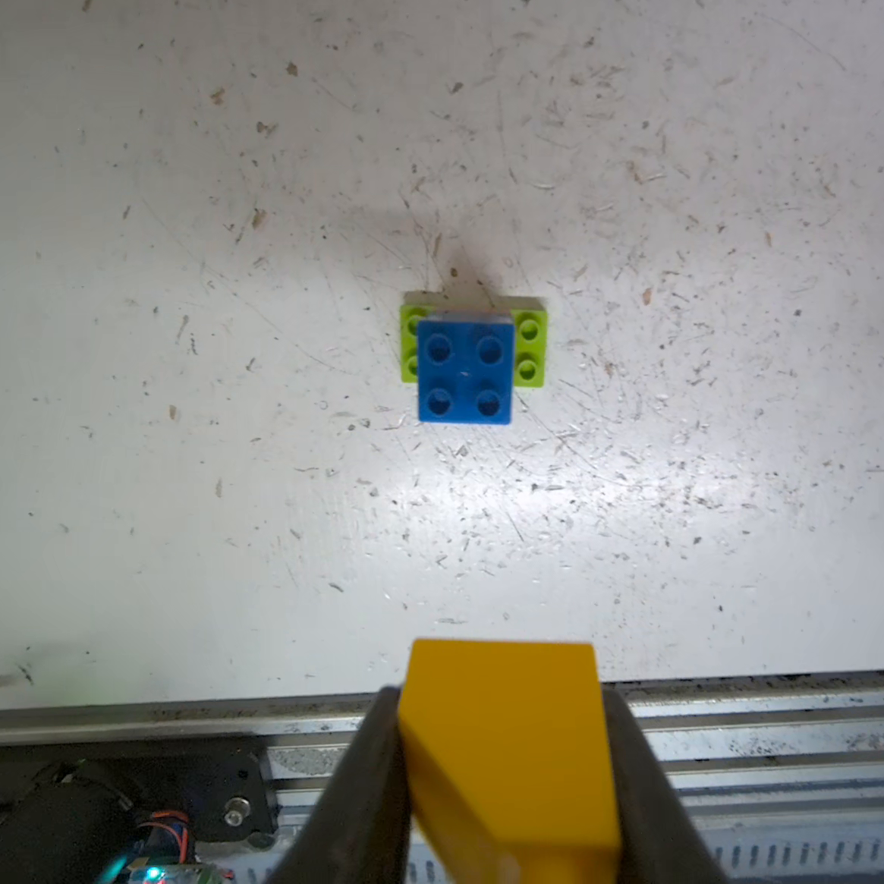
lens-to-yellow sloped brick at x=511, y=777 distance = 7 centimetres
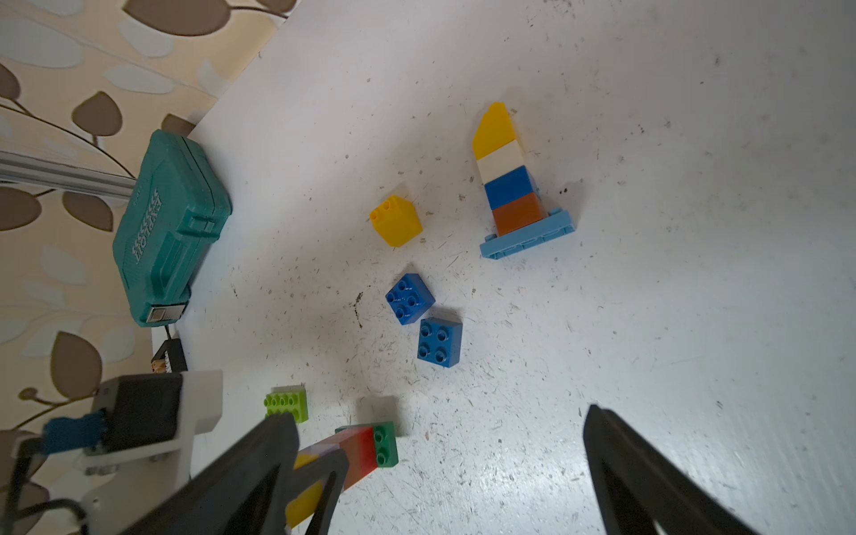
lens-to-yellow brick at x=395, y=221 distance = 27 centimetres
